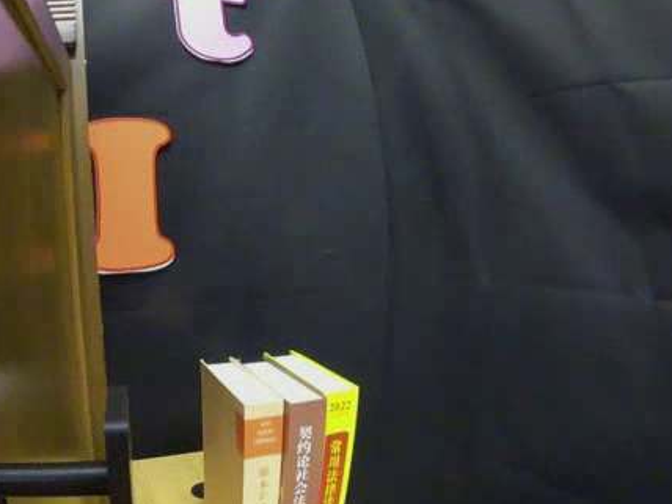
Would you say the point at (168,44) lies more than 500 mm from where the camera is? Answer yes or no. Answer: yes
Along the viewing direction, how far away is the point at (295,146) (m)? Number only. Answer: 1.062
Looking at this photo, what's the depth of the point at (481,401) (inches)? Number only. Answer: 37.5
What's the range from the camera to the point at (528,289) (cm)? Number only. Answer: 89.6
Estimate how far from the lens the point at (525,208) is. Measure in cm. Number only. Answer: 91.2
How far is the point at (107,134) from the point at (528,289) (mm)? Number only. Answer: 836
